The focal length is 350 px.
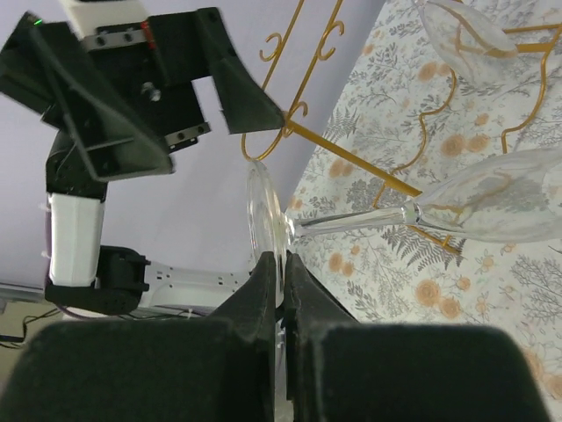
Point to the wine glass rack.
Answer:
(351, 158)

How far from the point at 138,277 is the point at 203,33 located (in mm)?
390

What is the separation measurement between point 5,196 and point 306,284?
0.84 metres

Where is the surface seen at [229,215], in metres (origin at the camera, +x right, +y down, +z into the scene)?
(-0.146, 0.002, 0.925)

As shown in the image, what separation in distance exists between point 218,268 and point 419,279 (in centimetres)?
59.2

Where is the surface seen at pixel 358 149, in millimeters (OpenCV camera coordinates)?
(161, -142, 743)

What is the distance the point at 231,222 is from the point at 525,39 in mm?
718

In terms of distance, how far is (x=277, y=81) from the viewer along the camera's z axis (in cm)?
84.4

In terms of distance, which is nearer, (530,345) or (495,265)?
(530,345)

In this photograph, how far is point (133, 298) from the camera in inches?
20.28

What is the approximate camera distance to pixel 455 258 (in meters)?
0.50

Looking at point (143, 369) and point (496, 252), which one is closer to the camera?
point (143, 369)

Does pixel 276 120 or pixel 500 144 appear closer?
pixel 276 120

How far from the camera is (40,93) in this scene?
290 mm

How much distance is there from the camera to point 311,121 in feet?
2.97

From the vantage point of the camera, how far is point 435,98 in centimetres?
60.9

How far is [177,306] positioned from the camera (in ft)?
1.91

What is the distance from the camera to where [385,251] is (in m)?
0.60
